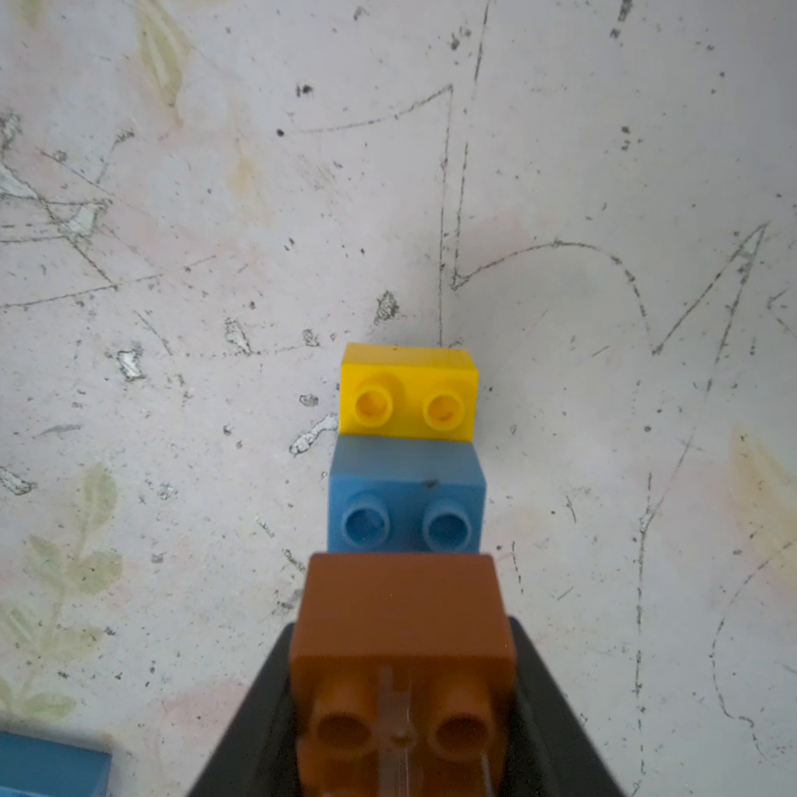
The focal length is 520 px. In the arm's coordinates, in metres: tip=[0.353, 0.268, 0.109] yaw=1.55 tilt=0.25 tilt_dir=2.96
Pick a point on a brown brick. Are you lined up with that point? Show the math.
Brown brick: pixel (400, 609)
Going straight down, the gripper lands at: (395, 654)
Gap right in the image ~ 0.001 m
Gap up in the image ~ 0.018 m
Image right, in the arm's axes = (cos(yaw), sin(yaw)) = (cos(1.55), sin(1.55)) = (0.021, 1.000)
Image up, in the arm's axes = (-sin(yaw), cos(yaw)) = (-1.000, 0.021)
Move = gap right * image right + gap up * image up = 0.001 * (0.021, 1.000) + 0.018 * (-1.000, 0.021) = (-0.018, 0.001) m
New position = tip + move = (0.353, 0.268) + (-0.018, 0.001) = (0.335, 0.269) m
Length of the move = sqrt((-0.018)**2 + 0.001**2) = 0.018 m
Lined up (within 0.02 m)? 0.018 < 0.02, so yes
